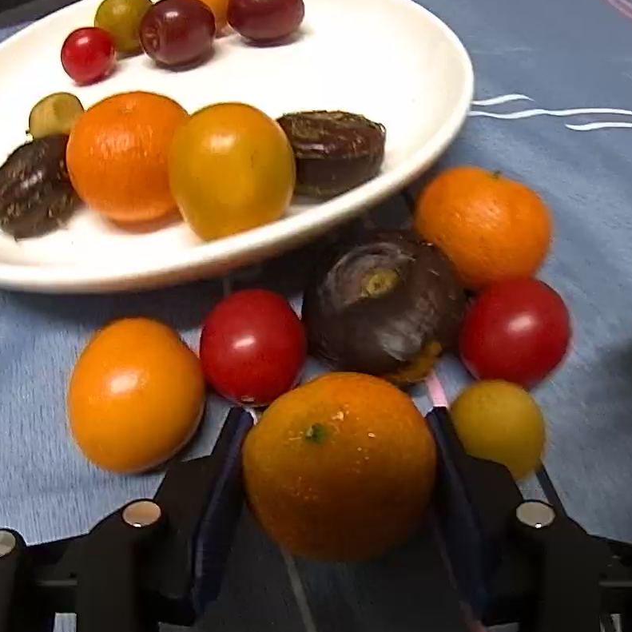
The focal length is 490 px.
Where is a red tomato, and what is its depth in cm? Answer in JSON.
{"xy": [514, 335], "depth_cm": 11.7}
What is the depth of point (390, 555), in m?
0.108
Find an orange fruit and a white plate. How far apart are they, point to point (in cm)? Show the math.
Orange fruit: pixel (341, 458), depth ≈ 9.0 cm
White plate: pixel (372, 53), depth ≈ 22.8 cm
Offset across the image ≈ 15.7 cm
Depth offset = 22.8 − 9.0 = 13.8 cm
Straight-line distance = √(offset across the image² + depth offset²) = √(15.7² + 13.8²) = 20.9 cm
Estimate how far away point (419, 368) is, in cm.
12.0
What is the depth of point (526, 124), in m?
0.214
